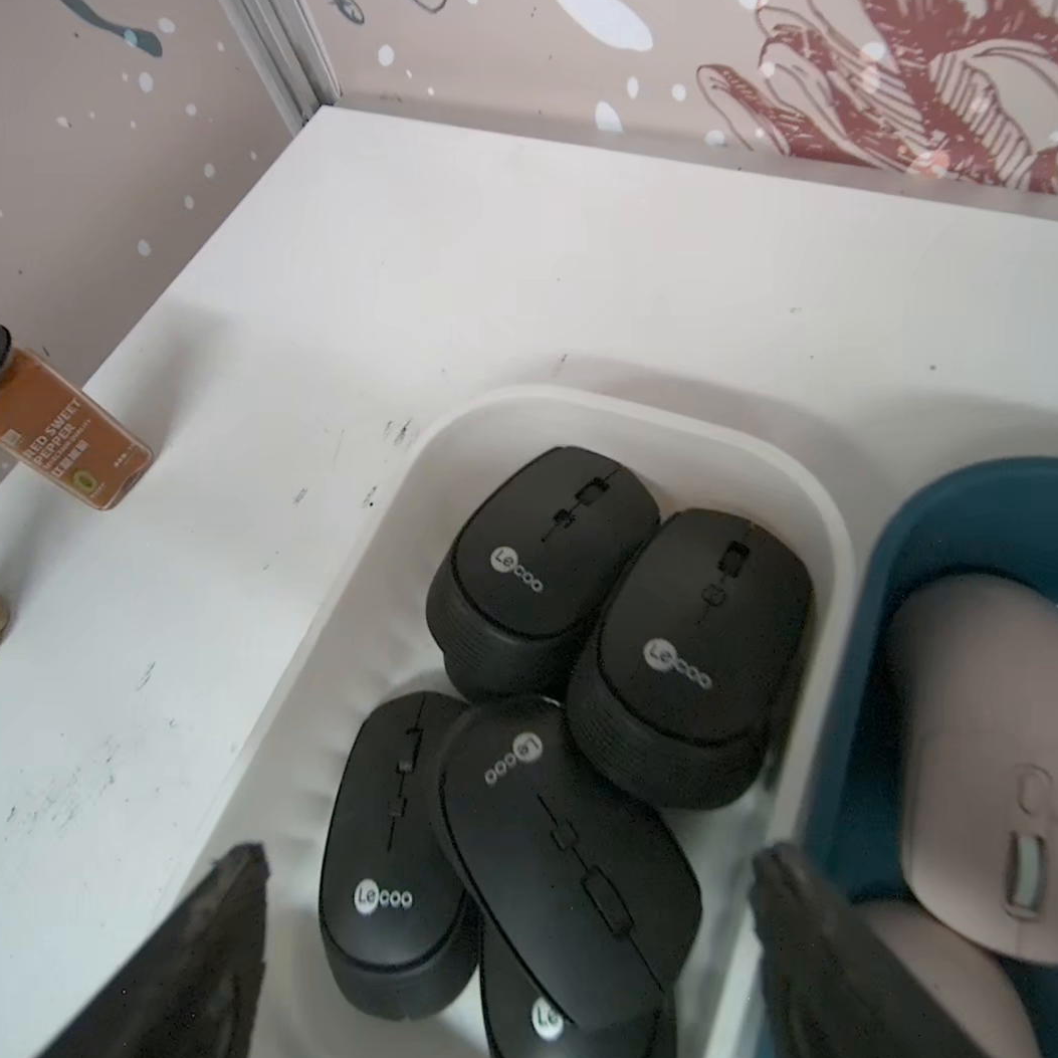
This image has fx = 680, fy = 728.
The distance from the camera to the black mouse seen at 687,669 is 19.9 centimetres.
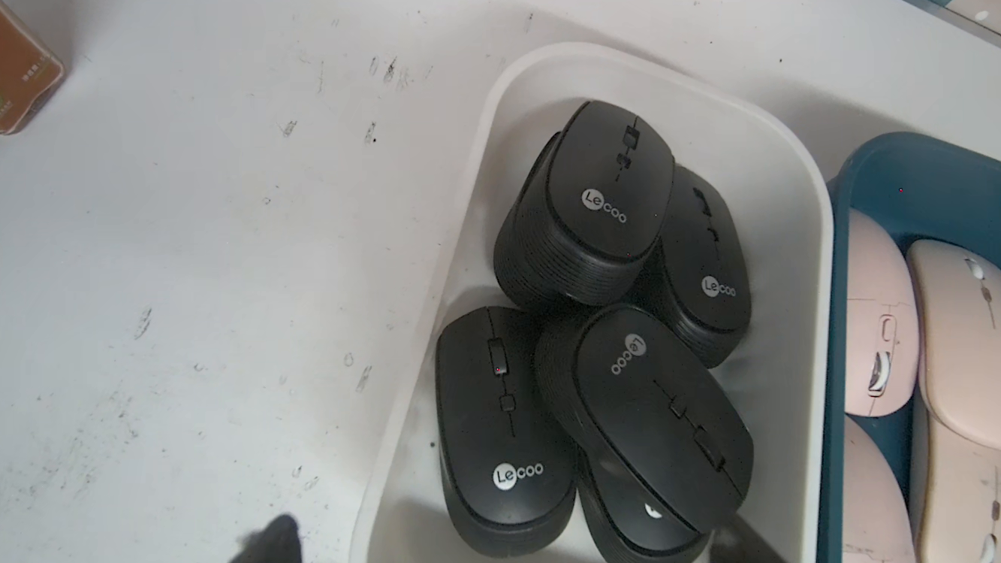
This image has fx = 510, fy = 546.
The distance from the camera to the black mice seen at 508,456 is 20.6 centimetres.
